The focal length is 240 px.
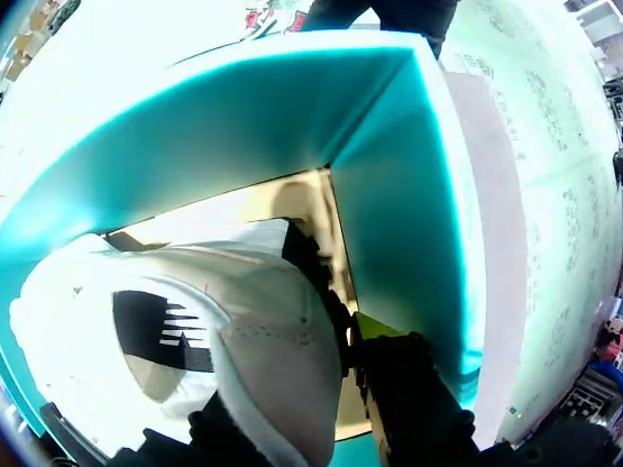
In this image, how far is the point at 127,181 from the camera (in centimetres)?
8.0

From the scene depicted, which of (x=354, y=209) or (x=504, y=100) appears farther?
(x=504, y=100)

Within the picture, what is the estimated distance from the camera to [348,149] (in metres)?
0.117

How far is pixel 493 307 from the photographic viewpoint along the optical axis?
0.210m

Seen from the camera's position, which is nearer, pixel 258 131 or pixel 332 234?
pixel 258 131

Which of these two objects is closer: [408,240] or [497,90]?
[408,240]

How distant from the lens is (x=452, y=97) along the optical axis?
0.626 ft

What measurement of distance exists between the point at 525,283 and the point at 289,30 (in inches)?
50.10

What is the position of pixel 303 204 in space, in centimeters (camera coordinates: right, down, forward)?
(-0.6, -2.1, 17.1)

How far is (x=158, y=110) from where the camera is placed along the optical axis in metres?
0.045

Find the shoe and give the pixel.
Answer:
[247, 329]

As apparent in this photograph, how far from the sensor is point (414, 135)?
0.058 meters

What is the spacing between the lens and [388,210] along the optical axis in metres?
0.091

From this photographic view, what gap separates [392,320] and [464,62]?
66.52 inches

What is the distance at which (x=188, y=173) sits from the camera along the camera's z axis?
0.326ft

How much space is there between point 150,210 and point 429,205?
0.168m

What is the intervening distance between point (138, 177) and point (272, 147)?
0.204 feet

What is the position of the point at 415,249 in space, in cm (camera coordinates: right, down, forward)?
(3.6, 0.6, 7.6)
